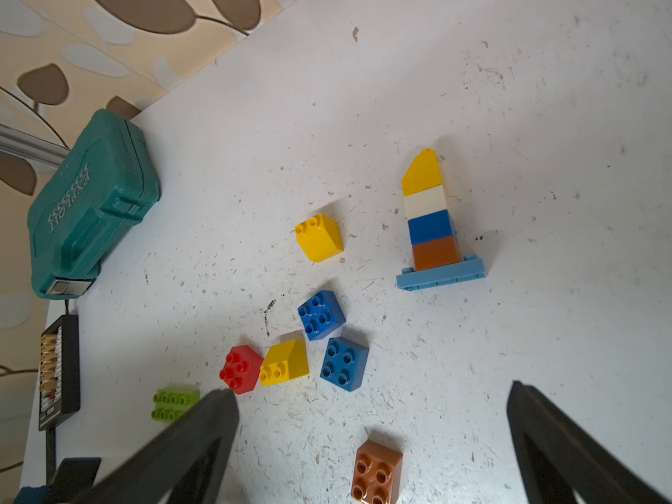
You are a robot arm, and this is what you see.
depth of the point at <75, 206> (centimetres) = 47.3
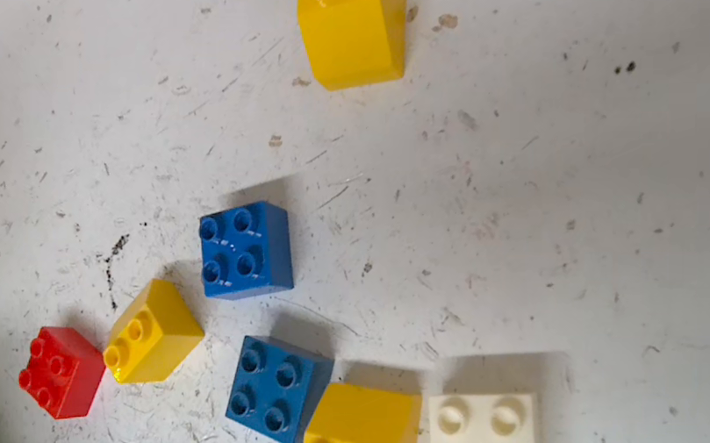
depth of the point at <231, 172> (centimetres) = 26.4
